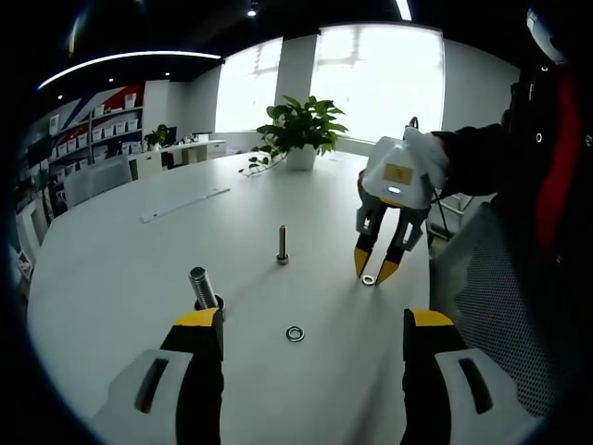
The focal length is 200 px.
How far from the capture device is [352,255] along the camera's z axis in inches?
12.73

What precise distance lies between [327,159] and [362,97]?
157.4cm

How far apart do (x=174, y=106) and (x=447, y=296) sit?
6.004 meters

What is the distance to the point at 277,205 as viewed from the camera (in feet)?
1.606

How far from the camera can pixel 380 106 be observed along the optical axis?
6.664 feet

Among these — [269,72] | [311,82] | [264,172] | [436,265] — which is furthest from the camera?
[269,72]

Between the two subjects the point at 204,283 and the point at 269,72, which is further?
the point at 269,72

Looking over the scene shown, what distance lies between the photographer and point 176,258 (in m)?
0.266

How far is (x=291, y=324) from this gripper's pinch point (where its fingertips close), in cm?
9.7

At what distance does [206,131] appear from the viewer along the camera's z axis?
376.8 centimetres

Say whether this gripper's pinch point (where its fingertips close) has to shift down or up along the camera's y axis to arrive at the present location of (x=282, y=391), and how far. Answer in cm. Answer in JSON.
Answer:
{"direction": "down", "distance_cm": 8.6}

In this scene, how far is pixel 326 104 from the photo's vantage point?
755mm

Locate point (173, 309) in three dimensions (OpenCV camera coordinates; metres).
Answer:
(-0.163, 0.100, 0.183)

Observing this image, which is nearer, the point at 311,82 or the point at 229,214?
the point at 229,214

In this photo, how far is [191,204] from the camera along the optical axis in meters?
0.459

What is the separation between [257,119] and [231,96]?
3.130ft

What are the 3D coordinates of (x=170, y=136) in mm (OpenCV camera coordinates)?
(-2501, -1634, 2646)

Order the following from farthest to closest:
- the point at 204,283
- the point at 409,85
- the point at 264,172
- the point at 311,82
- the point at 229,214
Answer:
1. the point at 311,82
2. the point at 409,85
3. the point at 264,172
4. the point at 229,214
5. the point at 204,283

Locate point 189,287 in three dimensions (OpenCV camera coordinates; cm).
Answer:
(-15.8, 8.1, 21.9)

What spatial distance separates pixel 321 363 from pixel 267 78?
12.295ft

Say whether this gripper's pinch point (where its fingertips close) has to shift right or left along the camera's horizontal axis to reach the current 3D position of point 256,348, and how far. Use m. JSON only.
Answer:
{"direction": "left", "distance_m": 0.055}

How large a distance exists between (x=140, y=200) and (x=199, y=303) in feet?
1.757

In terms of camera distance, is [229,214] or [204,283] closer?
[204,283]

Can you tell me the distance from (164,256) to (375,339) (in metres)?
0.334

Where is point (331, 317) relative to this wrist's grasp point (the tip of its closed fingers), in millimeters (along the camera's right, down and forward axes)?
(24, 46, 94)

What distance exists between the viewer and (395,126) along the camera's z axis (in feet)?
6.738

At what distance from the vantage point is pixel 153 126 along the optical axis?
3263mm
